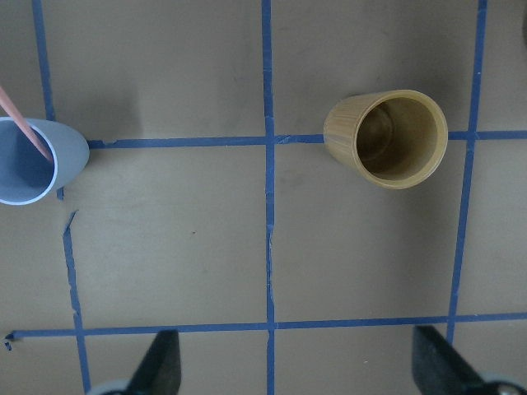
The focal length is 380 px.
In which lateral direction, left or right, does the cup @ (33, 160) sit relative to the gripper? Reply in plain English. Looks like left.
